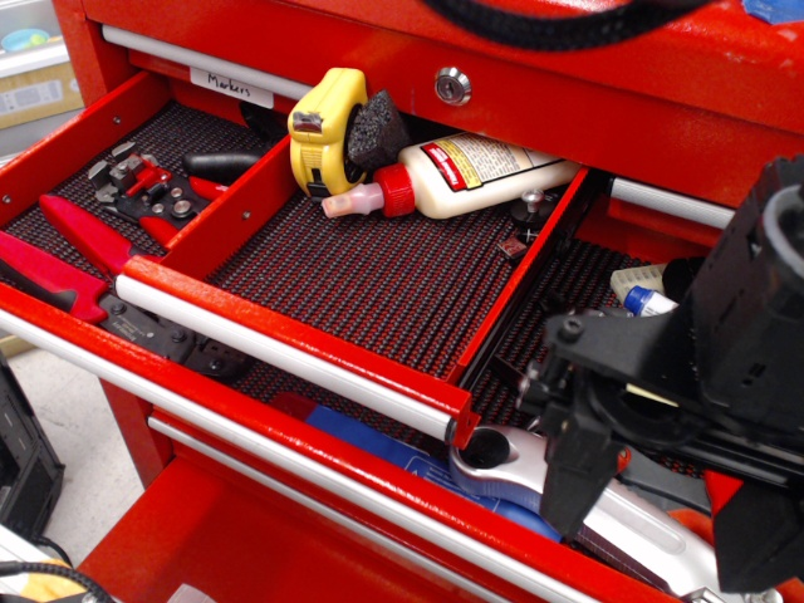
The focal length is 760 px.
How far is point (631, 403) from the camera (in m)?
0.195
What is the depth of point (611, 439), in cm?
18.5
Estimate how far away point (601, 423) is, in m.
0.184
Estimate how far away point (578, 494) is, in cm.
20.1
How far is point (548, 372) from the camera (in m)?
0.190
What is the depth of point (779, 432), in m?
0.173
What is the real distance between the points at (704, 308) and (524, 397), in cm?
5.0
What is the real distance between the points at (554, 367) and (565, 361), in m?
0.003
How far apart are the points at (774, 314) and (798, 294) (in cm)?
0.7
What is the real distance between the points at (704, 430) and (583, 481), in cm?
3.3
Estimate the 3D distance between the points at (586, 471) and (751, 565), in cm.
5.7
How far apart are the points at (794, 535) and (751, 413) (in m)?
0.043
